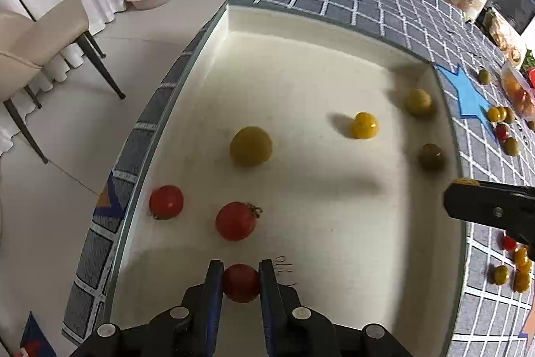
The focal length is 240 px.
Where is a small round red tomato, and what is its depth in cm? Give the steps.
Position in the image: (240, 283)
Endpoints: (240, 263), (240, 303)
Size in the image = 303 - 263 = 40 px
True size ≈ 2.0 cm
Depth = focal length * true size / size in the image = 240 * 2.0 / 40 = 12.0 cm
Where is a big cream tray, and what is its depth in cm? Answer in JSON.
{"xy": [316, 41], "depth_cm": 18.3}
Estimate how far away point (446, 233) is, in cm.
12.7
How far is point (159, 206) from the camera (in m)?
0.13
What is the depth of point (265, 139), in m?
0.14
